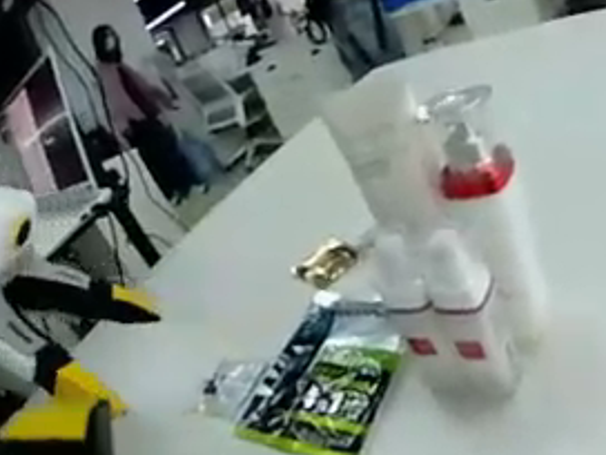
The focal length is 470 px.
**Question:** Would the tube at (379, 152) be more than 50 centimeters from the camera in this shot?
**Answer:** no

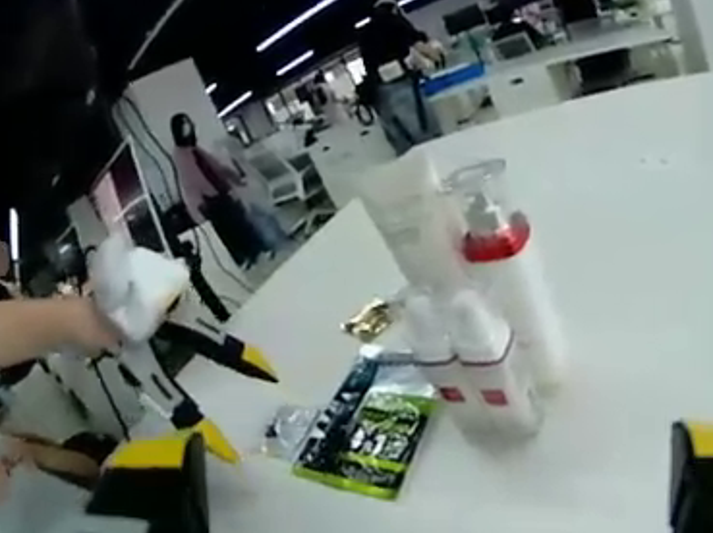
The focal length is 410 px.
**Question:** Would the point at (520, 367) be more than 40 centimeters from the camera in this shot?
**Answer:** no

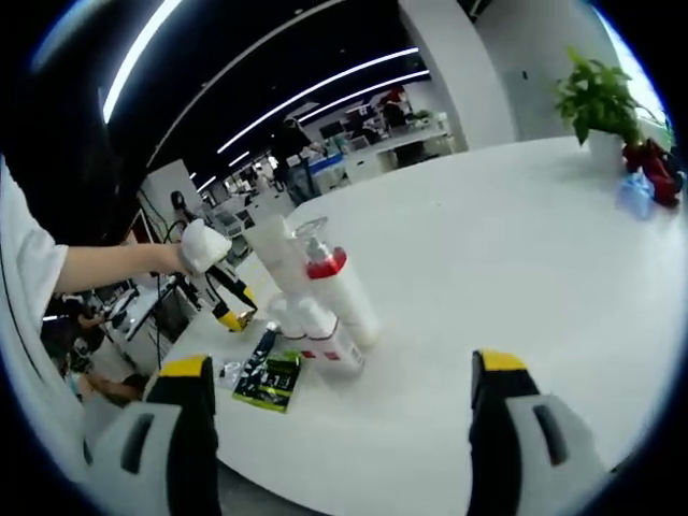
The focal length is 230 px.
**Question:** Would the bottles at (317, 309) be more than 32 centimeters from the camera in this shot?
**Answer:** no

